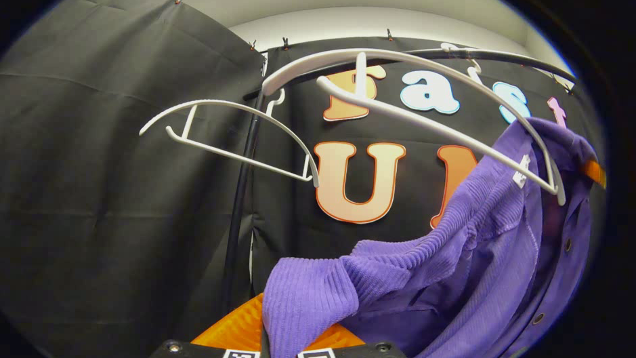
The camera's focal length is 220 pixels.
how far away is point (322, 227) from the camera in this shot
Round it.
Around 81 centimetres.
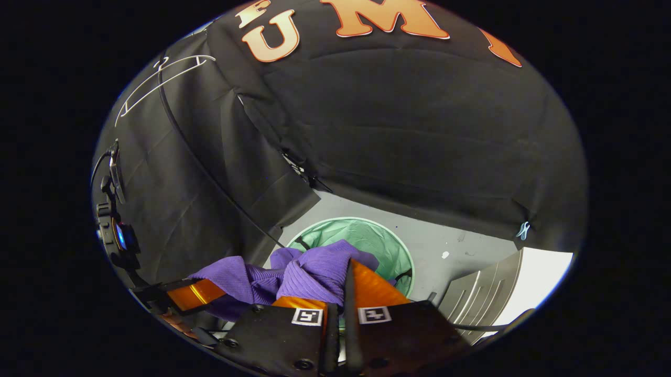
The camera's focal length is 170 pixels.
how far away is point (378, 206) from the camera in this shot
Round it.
Around 89 centimetres.
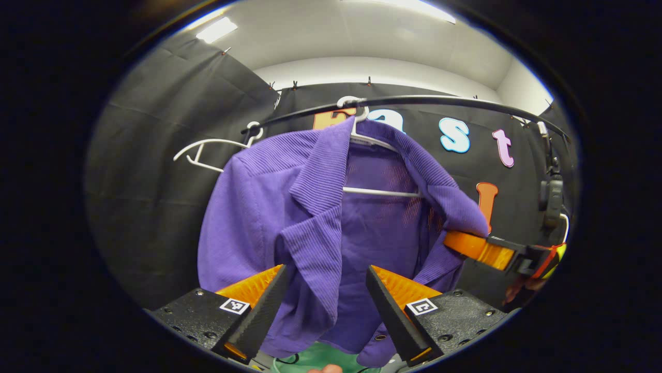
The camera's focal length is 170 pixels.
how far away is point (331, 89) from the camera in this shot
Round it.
Around 96 centimetres.
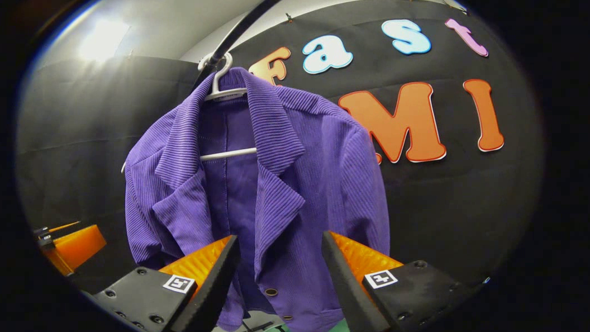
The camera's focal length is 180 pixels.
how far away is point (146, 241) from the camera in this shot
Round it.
Around 19 centimetres.
